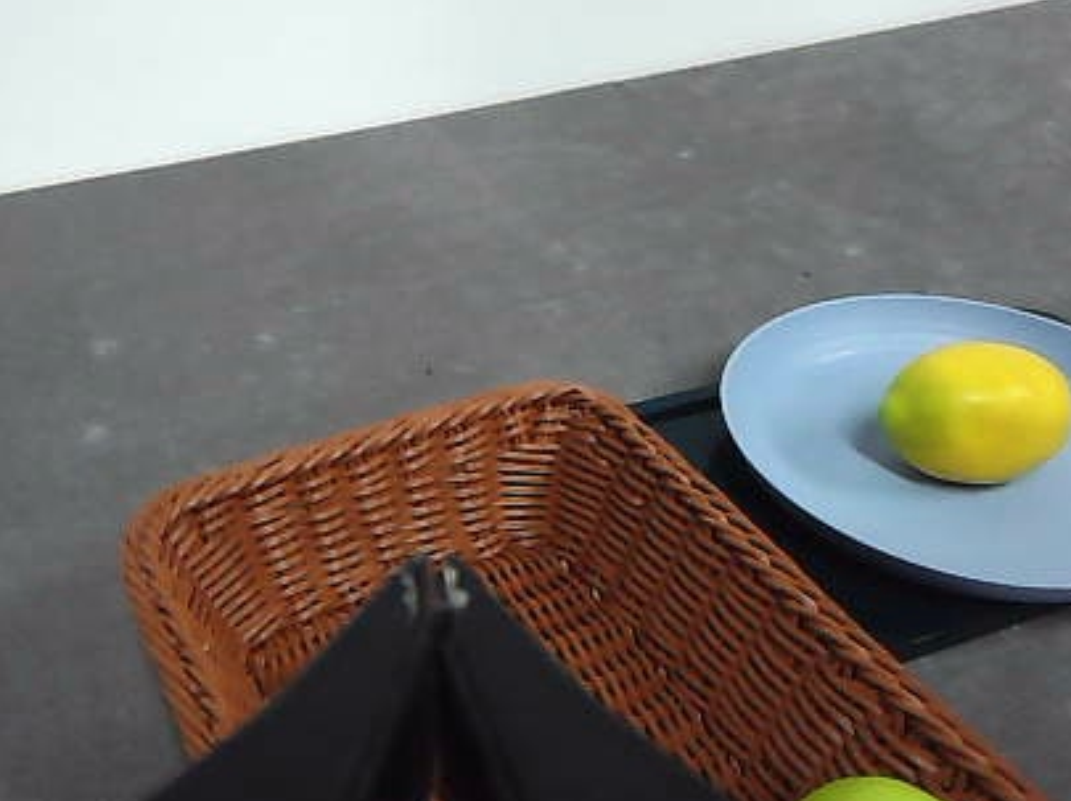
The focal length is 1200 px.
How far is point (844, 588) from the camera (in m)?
0.46
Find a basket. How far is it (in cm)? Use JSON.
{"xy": [572, 516], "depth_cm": 46.7}
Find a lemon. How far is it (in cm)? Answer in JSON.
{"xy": [982, 408], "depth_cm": 47.9}
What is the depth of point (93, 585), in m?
0.47
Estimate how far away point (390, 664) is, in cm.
10.4
